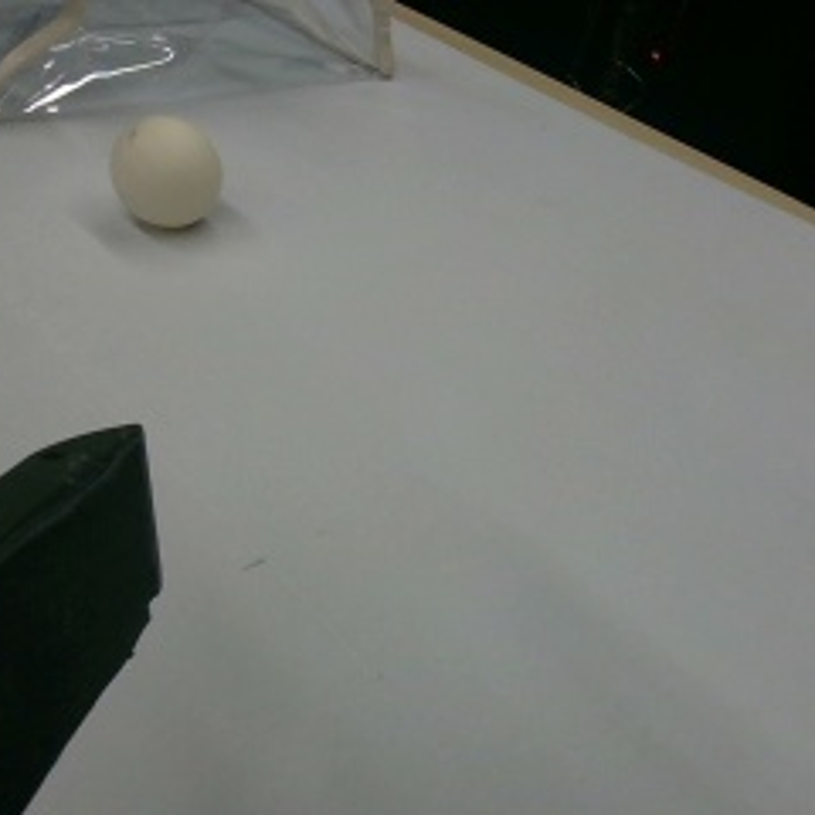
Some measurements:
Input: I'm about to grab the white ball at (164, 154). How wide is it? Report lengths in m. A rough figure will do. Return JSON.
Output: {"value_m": 0.04}
